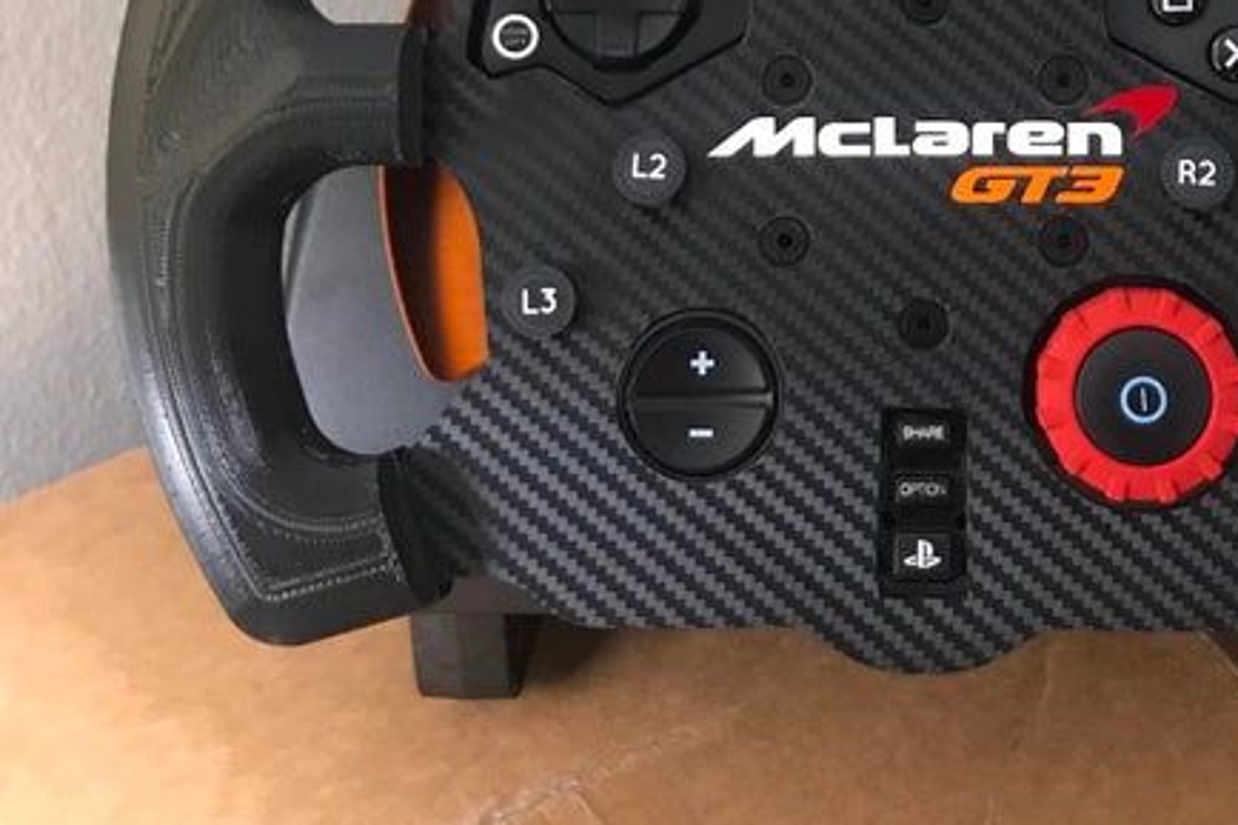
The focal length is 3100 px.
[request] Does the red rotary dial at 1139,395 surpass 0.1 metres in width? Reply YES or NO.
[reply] NO
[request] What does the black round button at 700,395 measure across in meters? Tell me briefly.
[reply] Around 0.029 metres, I'd say.
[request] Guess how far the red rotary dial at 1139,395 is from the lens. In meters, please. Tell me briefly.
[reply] Around 0.570 metres.
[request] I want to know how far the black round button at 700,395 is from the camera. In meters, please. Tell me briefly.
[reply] Somewhere near 0.576 metres.
